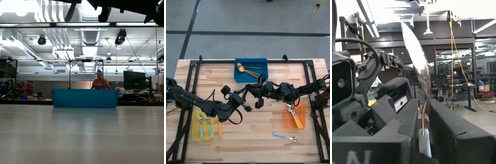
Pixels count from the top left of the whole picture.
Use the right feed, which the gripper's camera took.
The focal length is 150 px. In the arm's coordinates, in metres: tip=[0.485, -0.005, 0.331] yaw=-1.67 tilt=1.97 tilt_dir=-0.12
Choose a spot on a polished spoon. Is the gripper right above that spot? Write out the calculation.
Polished spoon: pixel (415, 50)
Where the gripper would land: (428, 152)
Offset right in the picture ≈ -0.006 m
Offset up in the picture ≈ -0.014 m, after correcting for the viewing angle (in raw pixels, the point is above the landing spot)
Picture right, in the arm's axes = (cos(yaw), sin(yaw)) = (cos(-1.67), sin(-1.67)) = (-0.099, -0.995)
Picture up, in the arm's axes = (-sin(yaw), cos(yaw)) = (0.995, -0.099)
Move = offset right × picture right + offset up × picture up = -0.006 × (-0.099, -0.995) + (-0.014) × (0.995, -0.099) = (-0.013, 0.007) m
New position = tip + move = (0.485, -0.005) + (-0.013, 0.007) = (0.472, 0.002) m
Distance to move = √((-0.013)² + 0.007²) = 0.015 m
Lined up (within 0.02 m)? 0.015 < 0.02, so yes
